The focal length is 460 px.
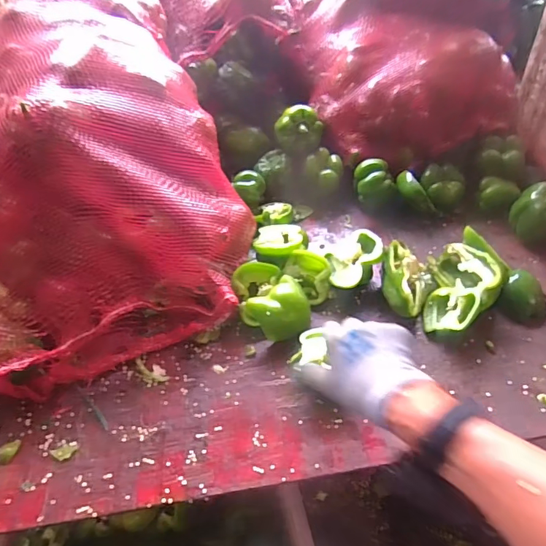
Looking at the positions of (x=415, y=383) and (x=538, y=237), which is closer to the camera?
(x=415, y=383)

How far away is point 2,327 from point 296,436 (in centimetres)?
38.7

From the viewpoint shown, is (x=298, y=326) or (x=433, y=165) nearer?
(x=298, y=326)

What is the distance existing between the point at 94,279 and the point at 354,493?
57.9 cm

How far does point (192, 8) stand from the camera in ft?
2.952

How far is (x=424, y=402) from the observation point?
0.386 meters

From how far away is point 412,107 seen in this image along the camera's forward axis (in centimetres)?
78.7

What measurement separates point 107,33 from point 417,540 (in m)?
0.949

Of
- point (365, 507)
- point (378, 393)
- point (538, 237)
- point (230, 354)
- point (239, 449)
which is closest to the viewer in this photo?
point (378, 393)

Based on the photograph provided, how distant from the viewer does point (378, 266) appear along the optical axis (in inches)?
27.44

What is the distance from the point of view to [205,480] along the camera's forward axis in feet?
1.670

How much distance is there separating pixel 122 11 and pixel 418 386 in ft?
2.469

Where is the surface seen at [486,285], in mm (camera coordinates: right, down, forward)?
(293, 17, 627)

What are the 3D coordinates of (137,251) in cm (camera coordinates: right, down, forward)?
(-19.3, -3.1, 64.9)

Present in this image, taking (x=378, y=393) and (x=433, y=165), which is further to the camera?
(x=433, y=165)

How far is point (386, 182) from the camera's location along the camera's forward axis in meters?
0.784

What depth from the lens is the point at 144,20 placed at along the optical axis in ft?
2.611

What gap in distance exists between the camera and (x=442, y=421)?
1.205ft

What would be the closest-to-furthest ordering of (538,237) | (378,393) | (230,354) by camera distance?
(378,393) → (230,354) → (538,237)

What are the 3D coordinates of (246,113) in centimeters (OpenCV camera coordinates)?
(-5.4, -33.2, 95.3)

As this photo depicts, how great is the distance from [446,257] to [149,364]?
0.467 meters

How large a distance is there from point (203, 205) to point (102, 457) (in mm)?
344

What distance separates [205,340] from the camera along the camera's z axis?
2.099 feet
